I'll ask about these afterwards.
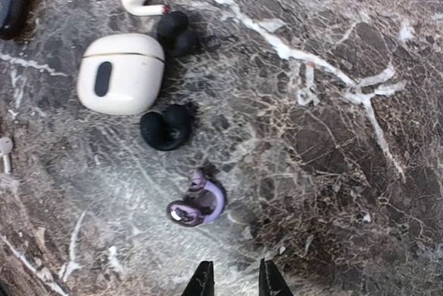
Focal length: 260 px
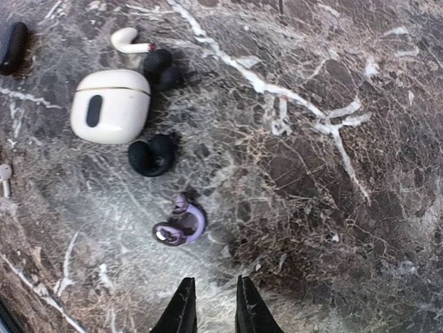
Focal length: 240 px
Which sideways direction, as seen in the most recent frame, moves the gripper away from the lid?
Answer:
Right.
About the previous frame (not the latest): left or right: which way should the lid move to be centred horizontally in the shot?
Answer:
Right.
